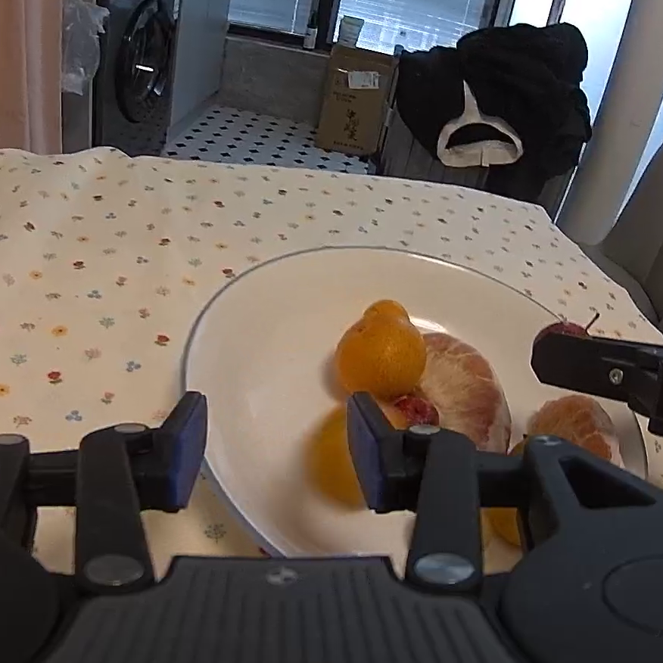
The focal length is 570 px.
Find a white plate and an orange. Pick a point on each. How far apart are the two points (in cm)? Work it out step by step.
White plate: at (262, 344), depth ~ 25.4 cm
Orange: at (380, 354), depth ~ 23.7 cm
Gap in the image plane ~ 5.1 cm
Depth gap = 25.4 - 23.7 = 1.7 cm
Distance = sqrt(gap in the image plane**2 + depth gap**2) = sqrt(5.1**2 + 1.7**2) = 5.4 cm
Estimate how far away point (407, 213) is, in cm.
43.9
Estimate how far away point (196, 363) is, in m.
0.215
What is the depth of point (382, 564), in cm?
6.0
